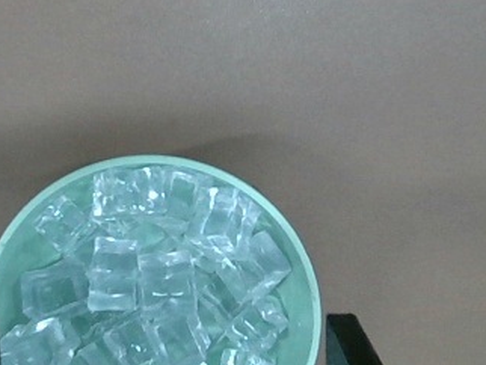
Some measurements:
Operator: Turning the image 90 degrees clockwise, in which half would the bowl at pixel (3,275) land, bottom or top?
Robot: Top
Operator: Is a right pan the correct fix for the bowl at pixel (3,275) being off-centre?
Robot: No
